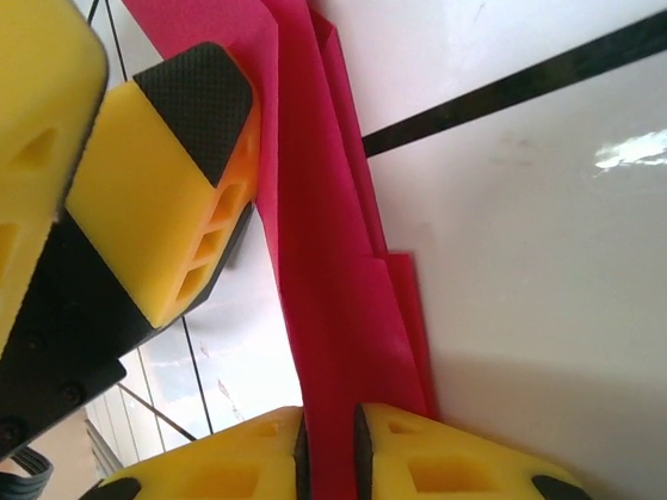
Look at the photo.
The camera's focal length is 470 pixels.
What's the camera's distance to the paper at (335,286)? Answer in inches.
3.7 in

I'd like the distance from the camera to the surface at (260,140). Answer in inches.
4.0 in

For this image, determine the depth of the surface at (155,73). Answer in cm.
9.6 cm

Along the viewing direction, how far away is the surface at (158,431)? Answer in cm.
28.5 cm

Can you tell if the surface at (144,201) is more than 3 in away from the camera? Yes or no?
yes

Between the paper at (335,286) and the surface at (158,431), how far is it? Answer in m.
0.243 m

